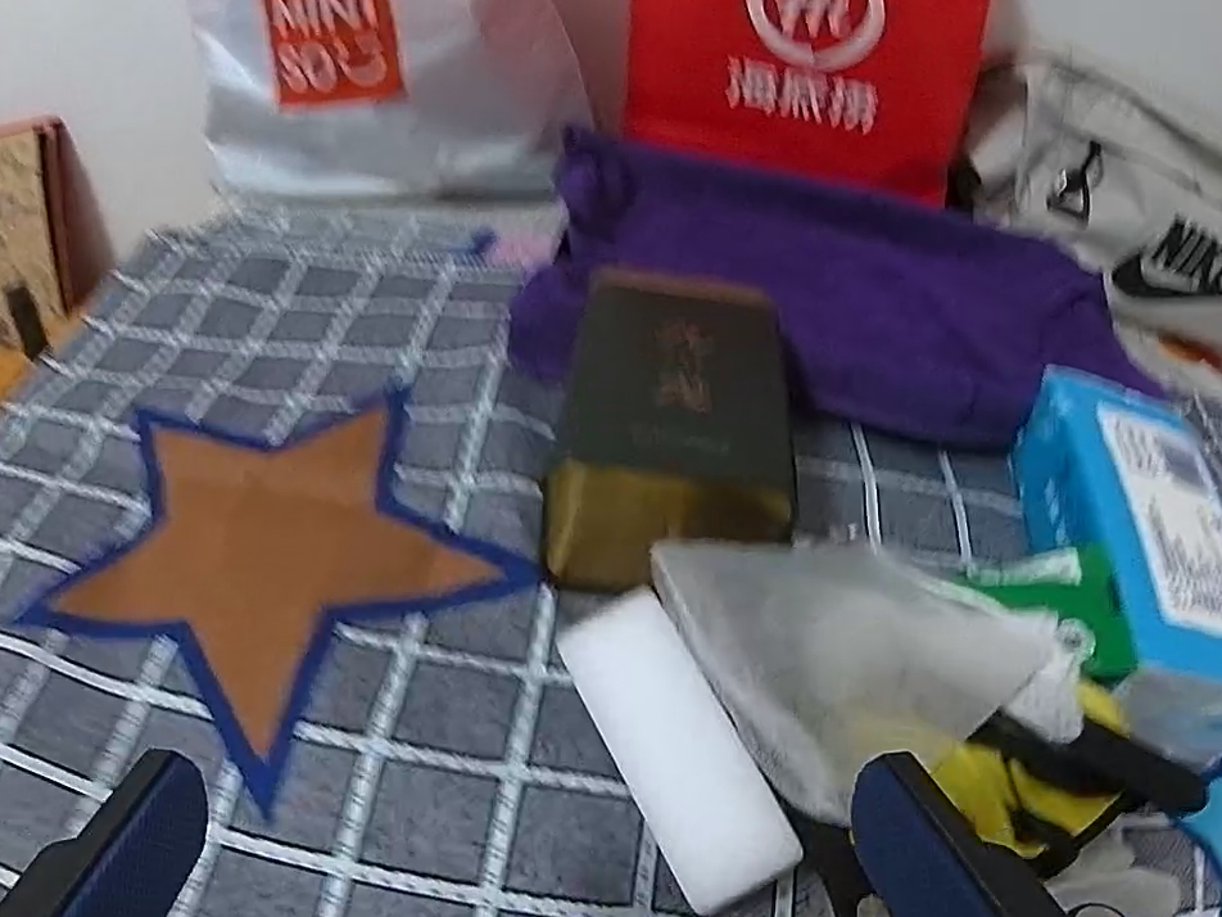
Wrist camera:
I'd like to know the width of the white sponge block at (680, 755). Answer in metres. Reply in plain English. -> Around 0.029 m across.
